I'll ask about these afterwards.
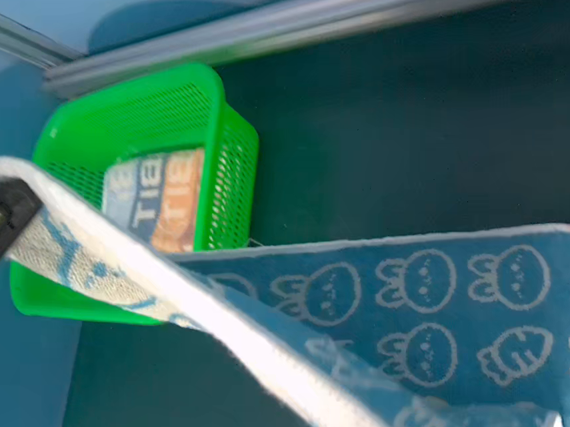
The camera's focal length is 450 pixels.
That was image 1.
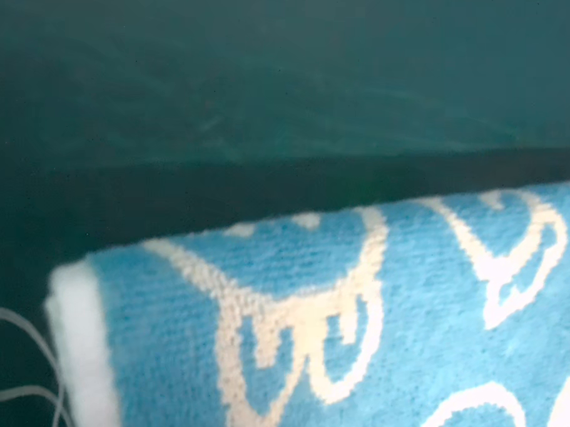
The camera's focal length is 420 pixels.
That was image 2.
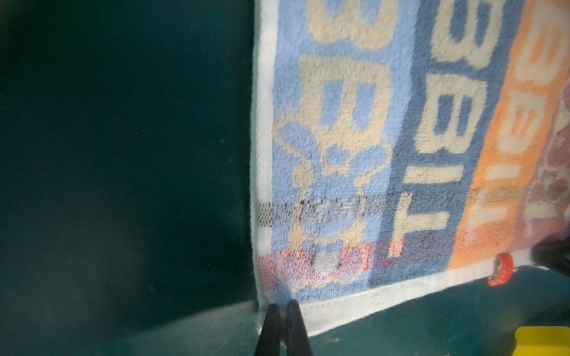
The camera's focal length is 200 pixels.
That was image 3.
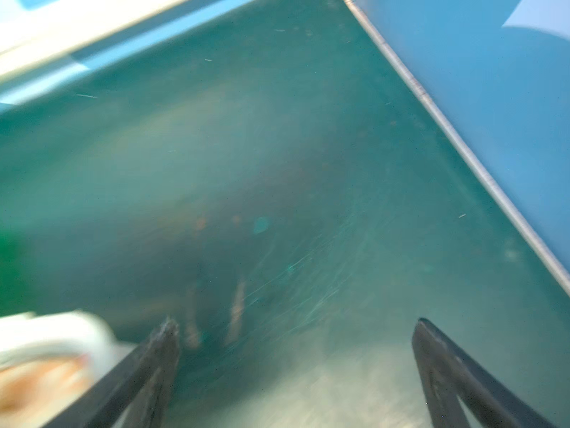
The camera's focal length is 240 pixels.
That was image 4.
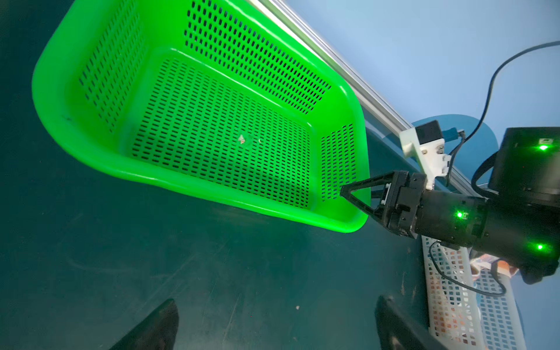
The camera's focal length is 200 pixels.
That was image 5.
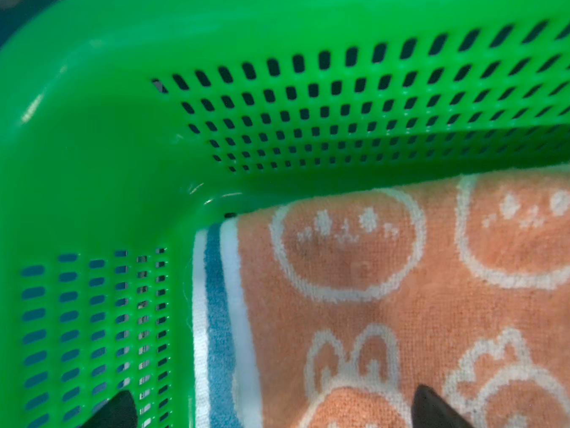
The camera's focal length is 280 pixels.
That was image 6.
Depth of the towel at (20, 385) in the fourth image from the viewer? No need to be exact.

15 centimeters

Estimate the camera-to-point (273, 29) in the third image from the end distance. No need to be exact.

33 centimeters

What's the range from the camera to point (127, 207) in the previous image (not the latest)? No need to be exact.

22 centimeters

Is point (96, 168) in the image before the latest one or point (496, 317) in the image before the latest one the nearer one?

Point (96, 168) in the image before the latest one

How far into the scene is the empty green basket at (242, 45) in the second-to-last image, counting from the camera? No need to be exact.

29 centimeters

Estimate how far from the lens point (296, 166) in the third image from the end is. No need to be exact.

27 centimeters

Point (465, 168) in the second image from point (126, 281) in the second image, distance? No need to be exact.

10 centimeters

